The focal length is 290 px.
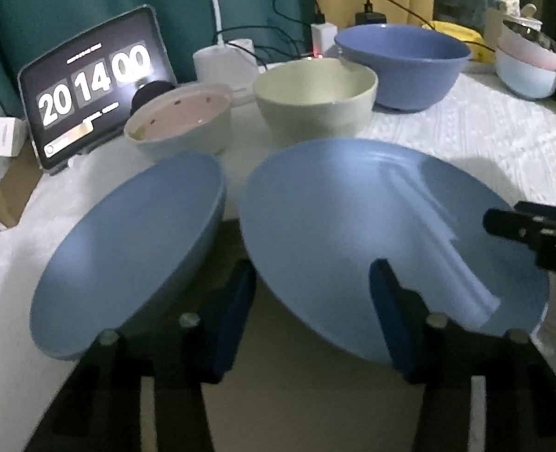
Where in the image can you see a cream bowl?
[317, 101]

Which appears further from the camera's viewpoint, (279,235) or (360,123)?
(360,123)

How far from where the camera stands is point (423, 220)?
177 mm

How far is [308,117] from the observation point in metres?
0.212

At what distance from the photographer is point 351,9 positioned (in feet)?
1.126

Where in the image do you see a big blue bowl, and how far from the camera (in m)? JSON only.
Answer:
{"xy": [401, 59], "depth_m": 0.210}

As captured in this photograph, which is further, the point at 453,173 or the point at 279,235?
the point at 453,173

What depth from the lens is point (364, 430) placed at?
0.117 metres

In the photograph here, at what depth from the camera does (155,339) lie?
0.071 metres

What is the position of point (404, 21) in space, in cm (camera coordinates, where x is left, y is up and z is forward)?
(-21.4, 35.6, 36.5)

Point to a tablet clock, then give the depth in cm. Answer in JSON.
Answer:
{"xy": [95, 87], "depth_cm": 31.2}

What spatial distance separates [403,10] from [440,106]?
0.750 ft

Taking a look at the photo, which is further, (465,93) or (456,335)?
(465,93)

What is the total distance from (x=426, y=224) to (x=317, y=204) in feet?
0.252

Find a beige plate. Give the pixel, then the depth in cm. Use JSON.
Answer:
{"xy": [303, 406], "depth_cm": 13.2}

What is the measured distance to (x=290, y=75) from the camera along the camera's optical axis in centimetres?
27.3

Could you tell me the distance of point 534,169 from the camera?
0.197m

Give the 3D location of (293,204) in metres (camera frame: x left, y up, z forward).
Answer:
(-0.009, 0.013, 0.169)

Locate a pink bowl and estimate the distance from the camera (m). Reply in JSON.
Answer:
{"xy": [178, 124], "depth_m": 0.307}

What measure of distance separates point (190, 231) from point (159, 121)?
168mm

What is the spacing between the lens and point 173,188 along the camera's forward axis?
0.228 m

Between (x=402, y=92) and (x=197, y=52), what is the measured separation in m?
0.294
